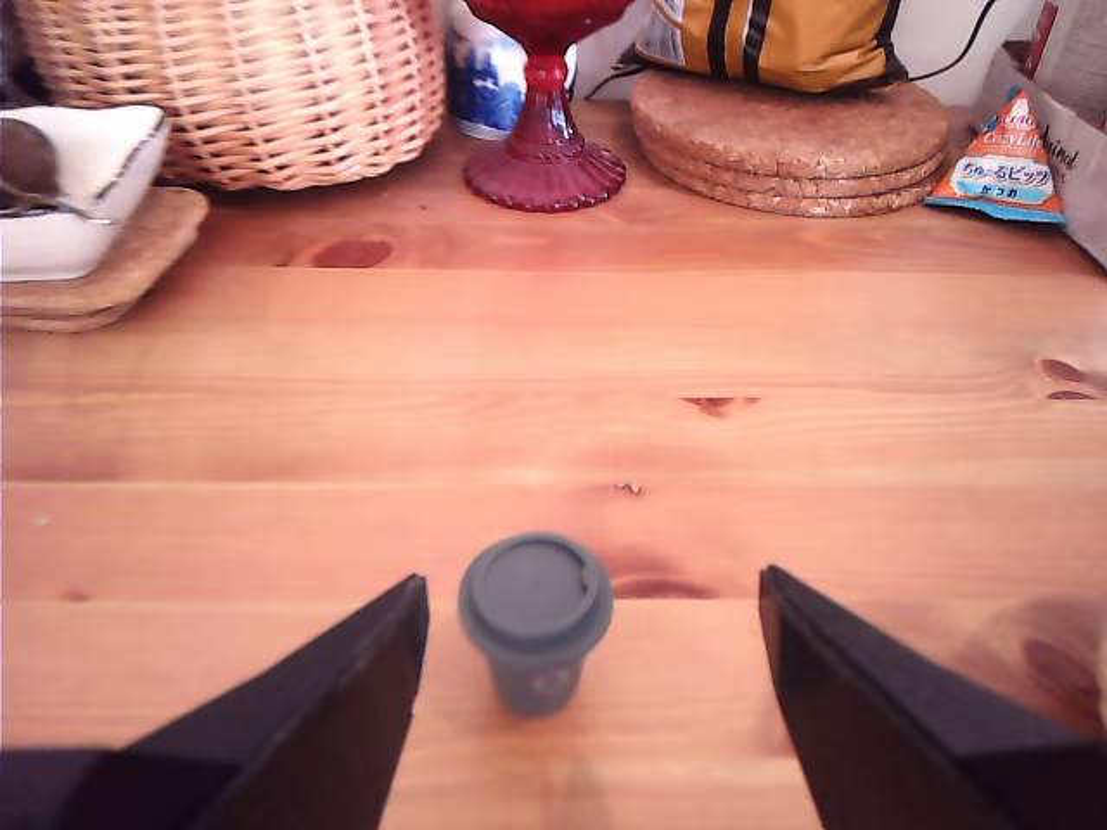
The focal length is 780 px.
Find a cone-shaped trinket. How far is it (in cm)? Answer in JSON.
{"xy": [1007, 161], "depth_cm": 40.0}
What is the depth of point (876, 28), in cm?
41.9
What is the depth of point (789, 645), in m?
0.115
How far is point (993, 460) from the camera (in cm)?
27.5
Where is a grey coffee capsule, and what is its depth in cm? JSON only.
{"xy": [535, 619], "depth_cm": 17.4}
